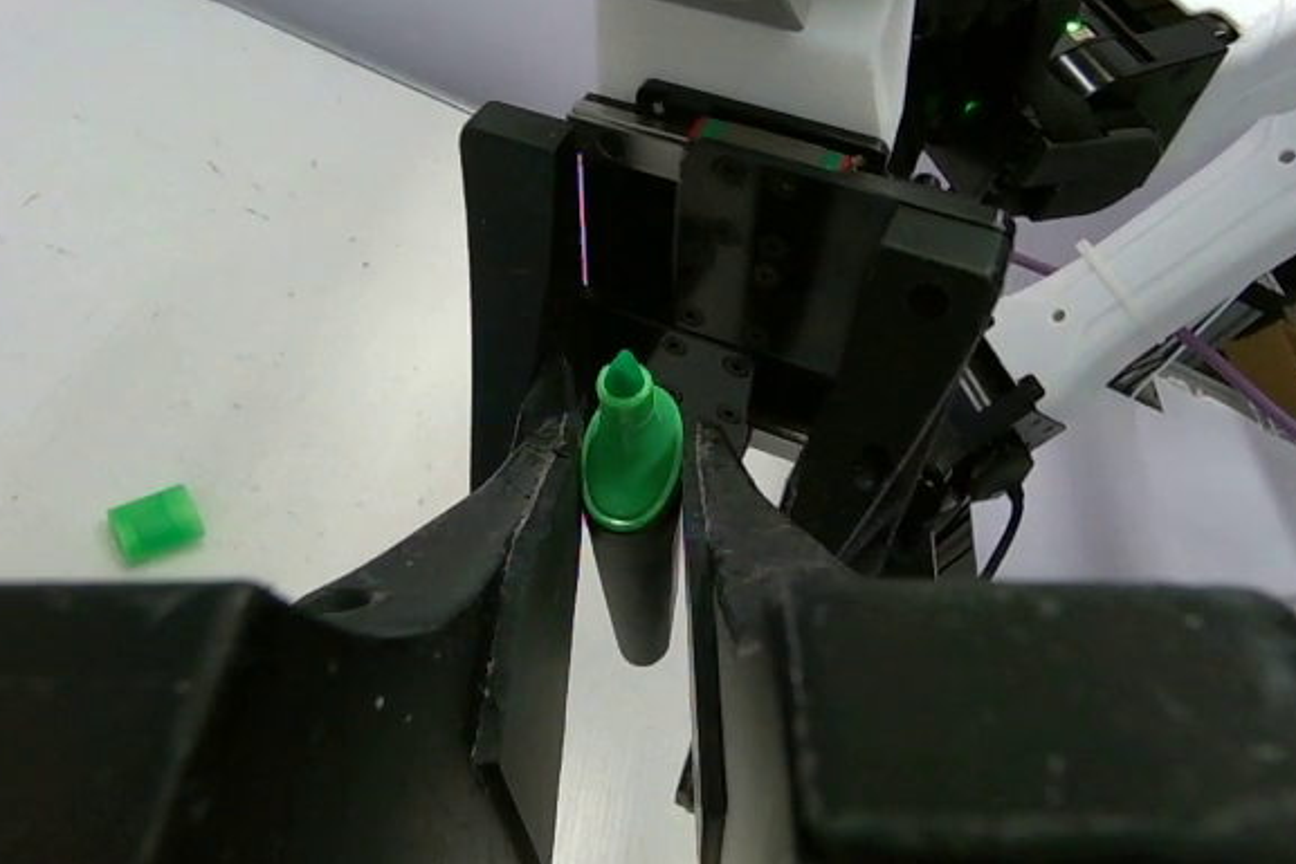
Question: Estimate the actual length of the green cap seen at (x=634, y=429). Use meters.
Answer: approximately 0.028 m

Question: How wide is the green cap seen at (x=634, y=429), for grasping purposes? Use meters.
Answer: approximately 0.015 m

